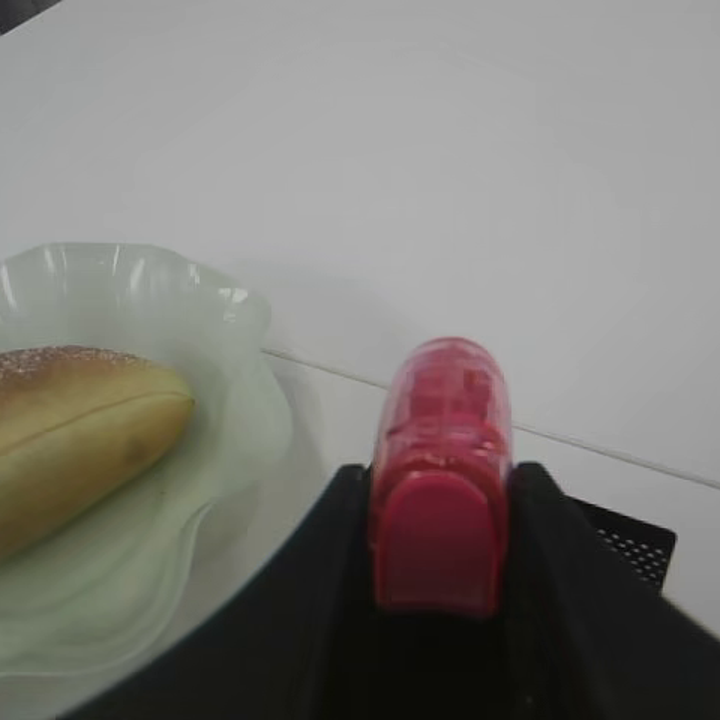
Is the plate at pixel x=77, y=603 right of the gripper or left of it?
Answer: Should be left.
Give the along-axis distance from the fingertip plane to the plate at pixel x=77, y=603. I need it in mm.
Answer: Estimated 111 mm.
